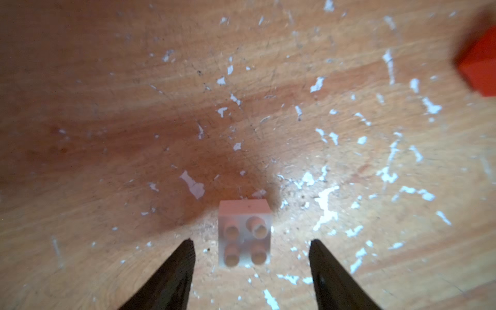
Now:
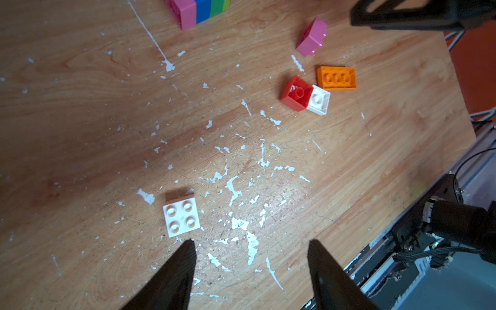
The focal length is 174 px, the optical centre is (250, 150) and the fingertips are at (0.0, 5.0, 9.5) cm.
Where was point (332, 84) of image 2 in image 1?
out of view
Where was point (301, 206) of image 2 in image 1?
[423, 258]
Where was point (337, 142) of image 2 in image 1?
out of view
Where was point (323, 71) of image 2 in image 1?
out of view
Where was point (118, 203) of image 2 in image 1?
[149, 185]
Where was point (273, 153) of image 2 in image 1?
[407, 162]
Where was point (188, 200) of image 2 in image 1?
[259, 216]
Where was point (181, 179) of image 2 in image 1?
[250, 171]
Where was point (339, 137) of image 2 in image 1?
out of view
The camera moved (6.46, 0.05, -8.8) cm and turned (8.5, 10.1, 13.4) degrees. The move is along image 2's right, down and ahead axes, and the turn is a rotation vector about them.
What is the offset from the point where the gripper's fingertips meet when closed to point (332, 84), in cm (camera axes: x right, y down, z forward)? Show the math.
In image 1: out of view, so can't triangulate
Depth: about 26.3 cm
Right of the camera: about 12.3 cm
Down from the camera: about -9.3 cm
From the fingertips = (right, down, depth) - fingertips = (12.3, -9.3, 26.3) - (0.0, 5.0, 9.5) = (12.3, -14.3, 16.8) cm
Between the fingers? no
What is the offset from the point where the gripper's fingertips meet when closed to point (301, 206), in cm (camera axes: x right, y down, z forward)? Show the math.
In image 1: (423, 258)
Lens distortion: small
Without the rotation = (423, 258) rotated by (-8.5, -10.1, -13.4) degrees = (402, 238)
Parallax in x = 402 - 301 = 101 px
Pixels from centre = 402 - 250 = 152 px
Depth = (focal length * move right - pixels from centre * move ahead) / parallax = (174 * 6.46 - 152 * (-8.8)) / 101 = (1124.04 - (-1337.6)) / 101 = 2461.64 / 101 = 24.4 cm
Right of the camera: about 7.2 cm
Down from the camera: about 7.4 cm
From the fingertips = (right, down, depth) - fingertips = (7.2, 7.4, 24.4) - (0.0, 5.0, 9.5) = (7.2, 2.4, 14.9) cm
Between the fingers? no
